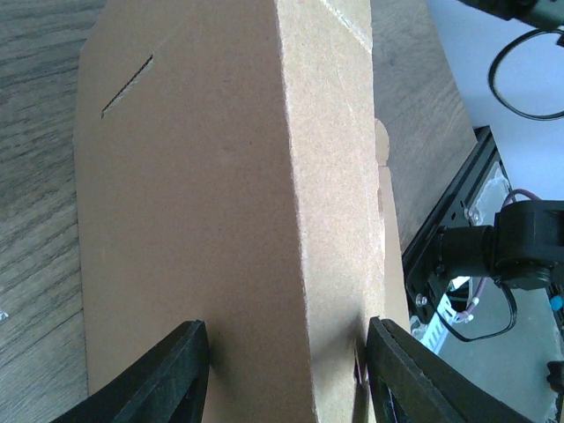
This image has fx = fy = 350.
Q1. Can you tell how far the spot at (330, 16) is from the camera? Reply in plain English.
A1. The camera is 92 mm from the spot at (330, 16).

Q2. Next: the spot at (381, 394) or the spot at (424, 199), which is closer to the camera? Reply in plain English.
A2. The spot at (381, 394) is in front.

Q3. What's the range from the camera to the spot at (390, 205)? Reply in plain English.
A3. About 395 mm.

Q4. How far is the spot at (201, 25) from me, looking through this camera? Reply in plain English.
A4. Approximately 93 mm.

